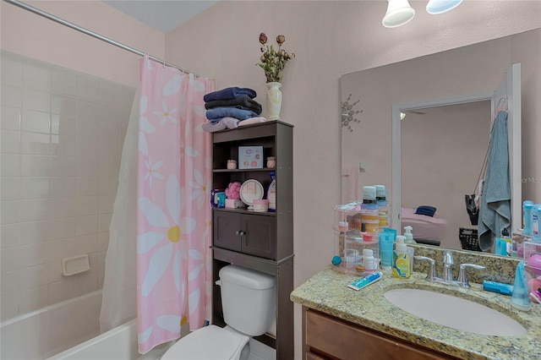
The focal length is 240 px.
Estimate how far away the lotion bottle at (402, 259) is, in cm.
105.2
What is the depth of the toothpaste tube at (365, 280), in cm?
100.1
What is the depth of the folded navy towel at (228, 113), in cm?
147.9
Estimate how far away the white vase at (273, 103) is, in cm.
141.6
